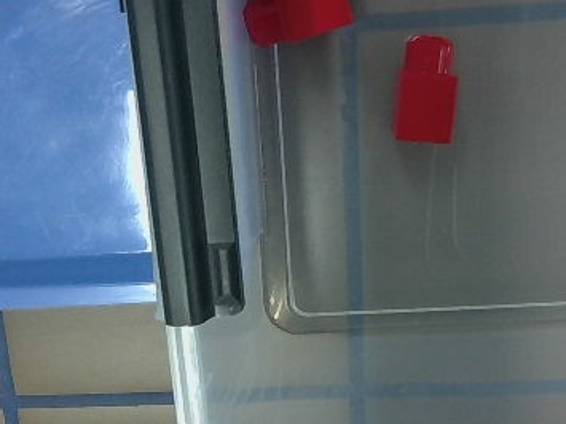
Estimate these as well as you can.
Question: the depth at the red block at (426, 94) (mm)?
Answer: 401 mm

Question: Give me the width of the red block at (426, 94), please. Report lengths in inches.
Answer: 1.2 in

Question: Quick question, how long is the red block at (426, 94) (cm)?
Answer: 5.6 cm

